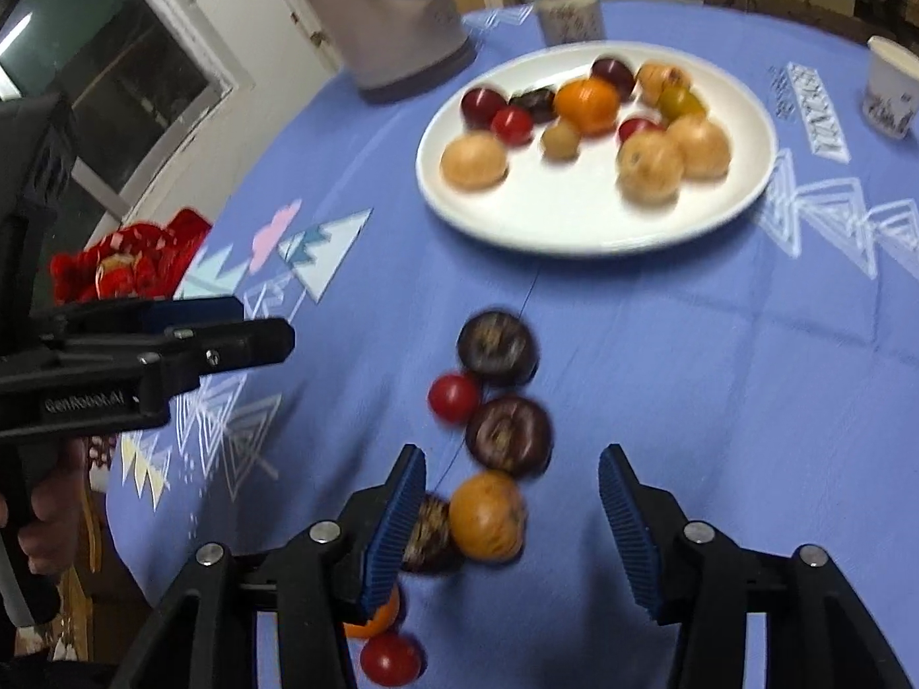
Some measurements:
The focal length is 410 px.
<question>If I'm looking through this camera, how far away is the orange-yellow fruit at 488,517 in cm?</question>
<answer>approx. 15.6 cm</answer>
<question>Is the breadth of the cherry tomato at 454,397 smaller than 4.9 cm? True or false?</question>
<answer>true</answer>
